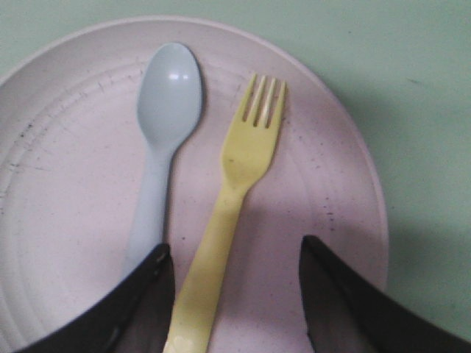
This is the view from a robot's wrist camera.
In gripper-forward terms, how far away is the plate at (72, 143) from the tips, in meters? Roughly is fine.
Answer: About 0.08 meters
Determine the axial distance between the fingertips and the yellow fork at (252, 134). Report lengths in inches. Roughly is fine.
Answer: About 3 inches
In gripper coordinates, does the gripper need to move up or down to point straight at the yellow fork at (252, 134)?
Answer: Up
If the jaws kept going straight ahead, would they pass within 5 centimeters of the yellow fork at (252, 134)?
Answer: Yes
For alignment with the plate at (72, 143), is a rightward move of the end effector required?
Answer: No
